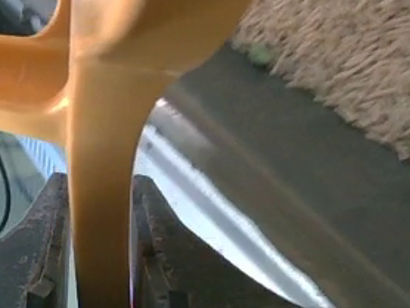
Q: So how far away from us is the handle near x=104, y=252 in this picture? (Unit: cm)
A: Close to 9.9 centimetres.
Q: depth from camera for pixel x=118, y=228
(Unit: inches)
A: Looks like 3.9 inches.
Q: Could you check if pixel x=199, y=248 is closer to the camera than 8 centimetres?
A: no
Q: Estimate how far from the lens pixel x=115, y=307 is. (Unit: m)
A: About 0.103 metres from the camera.
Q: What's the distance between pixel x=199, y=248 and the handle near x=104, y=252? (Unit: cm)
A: Approximately 1.7 centimetres.
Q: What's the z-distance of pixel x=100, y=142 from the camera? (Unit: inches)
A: Pixel x=100, y=142 sits about 3.6 inches away.
